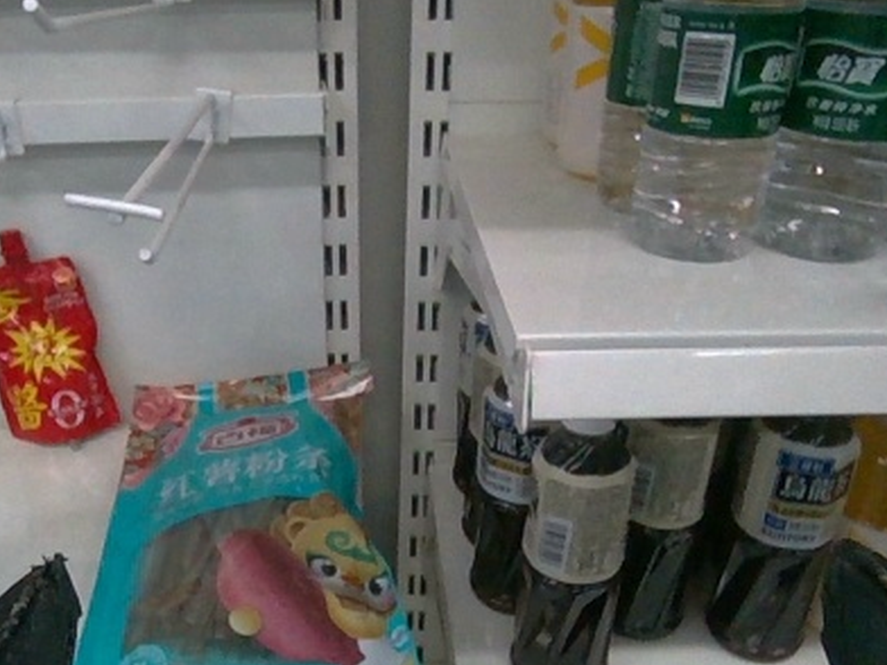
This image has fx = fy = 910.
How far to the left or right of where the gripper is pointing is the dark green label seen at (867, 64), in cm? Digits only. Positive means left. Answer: -22.2
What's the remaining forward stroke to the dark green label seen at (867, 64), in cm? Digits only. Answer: 34.8
